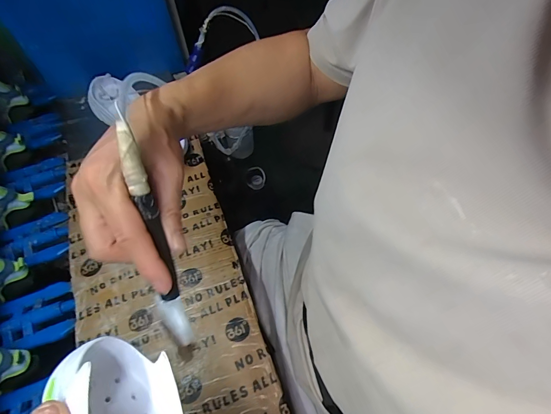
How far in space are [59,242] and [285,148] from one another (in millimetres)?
748

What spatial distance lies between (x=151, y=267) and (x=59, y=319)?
0.41 metres

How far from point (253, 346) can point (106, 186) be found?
1.062 feet

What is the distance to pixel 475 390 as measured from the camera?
0.621 ft

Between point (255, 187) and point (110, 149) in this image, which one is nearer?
point (110, 149)

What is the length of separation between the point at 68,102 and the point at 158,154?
0.63 m

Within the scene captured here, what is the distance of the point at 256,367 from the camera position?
448 mm

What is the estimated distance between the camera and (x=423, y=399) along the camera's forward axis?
0.22 m

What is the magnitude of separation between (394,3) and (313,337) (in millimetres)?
305

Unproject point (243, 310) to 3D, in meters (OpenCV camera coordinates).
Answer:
(-0.046, 0.149, 0.488)

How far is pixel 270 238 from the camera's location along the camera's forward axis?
62.5 centimetres

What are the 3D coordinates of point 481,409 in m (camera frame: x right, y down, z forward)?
(0.115, 0.113, 0.189)

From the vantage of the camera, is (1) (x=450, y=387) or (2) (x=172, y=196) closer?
(1) (x=450, y=387)

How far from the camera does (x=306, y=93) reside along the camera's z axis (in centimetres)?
38.9

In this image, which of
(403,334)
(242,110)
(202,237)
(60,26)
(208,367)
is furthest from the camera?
(60,26)

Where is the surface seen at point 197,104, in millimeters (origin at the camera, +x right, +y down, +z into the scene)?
(-69, -91, 301)

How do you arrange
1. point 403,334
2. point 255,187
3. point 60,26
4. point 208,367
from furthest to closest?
point 255,187
point 60,26
point 208,367
point 403,334

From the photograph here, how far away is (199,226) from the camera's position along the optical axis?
56.2 centimetres

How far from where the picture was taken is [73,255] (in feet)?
1.78

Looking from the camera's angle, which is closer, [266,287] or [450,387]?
[450,387]

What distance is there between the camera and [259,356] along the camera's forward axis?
1.493ft

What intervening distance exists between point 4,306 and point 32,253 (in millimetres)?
90

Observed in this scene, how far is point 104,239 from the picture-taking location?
23.5 centimetres
